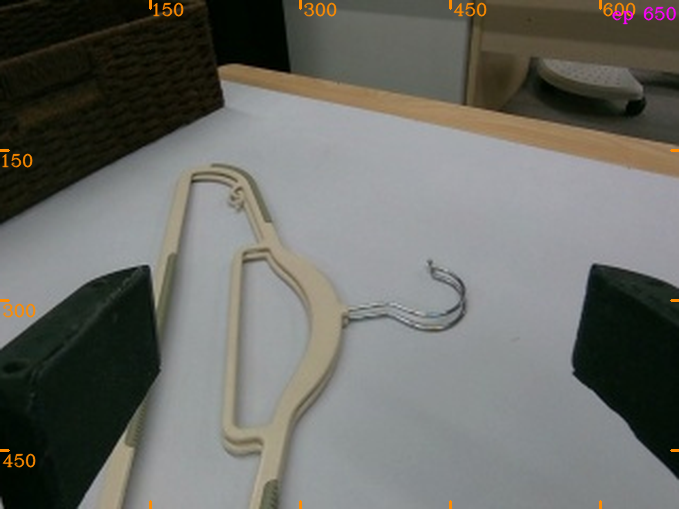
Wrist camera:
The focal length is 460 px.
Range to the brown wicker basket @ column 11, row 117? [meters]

0.381 m

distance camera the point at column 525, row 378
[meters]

0.252 m

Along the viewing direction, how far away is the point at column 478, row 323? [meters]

0.283 m

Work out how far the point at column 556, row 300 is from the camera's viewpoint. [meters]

0.291 m

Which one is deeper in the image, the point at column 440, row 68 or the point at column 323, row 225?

The point at column 440, row 68

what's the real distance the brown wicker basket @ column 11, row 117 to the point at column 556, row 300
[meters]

0.450 m

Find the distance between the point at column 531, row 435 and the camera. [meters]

0.227 m

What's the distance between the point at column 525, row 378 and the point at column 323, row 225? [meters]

0.185 m

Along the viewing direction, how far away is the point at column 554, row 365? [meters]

0.256 m

